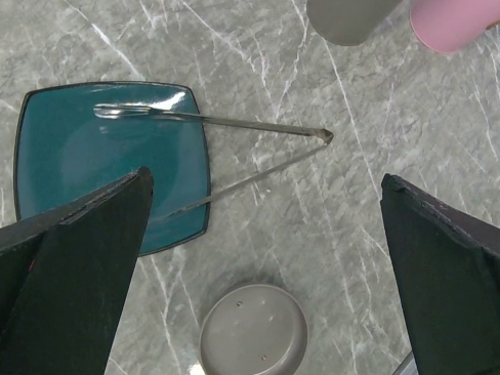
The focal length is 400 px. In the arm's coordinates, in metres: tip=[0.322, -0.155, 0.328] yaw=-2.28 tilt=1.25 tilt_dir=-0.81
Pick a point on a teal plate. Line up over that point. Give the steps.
Teal plate: pixel (72, 152)
Where the gripper would land: (191, 244)
Gap right in the picture ~ -0.130 m
Gap up in the picture ~ 0.085 m
Picture right, in the arm's axes = (cos(yaw), sin(yaw)) = (cos(-2.28), sin(-2.28)) = (-0.651, -0.759)
Picture up, in the arm's axes = (-sin(yaw), cos(yaw)) = (0.759, -0.651)
Move = gap right * picture right + gap up * picture up = -0.130 * (-0.651, -0.759) + 0.085 * (0.759, -0.651) = (0.149, 0.043) m
New position = tip + move = (0.322, -0.155) + (0.149, 0.043) = (0.471, -0.112) m
Length of the move = sqrt(0.149**2 + 0.043**2) = 0.155 m
Lined up to begin with (within 0.02 m)? 0.155 >= 0.02, so no
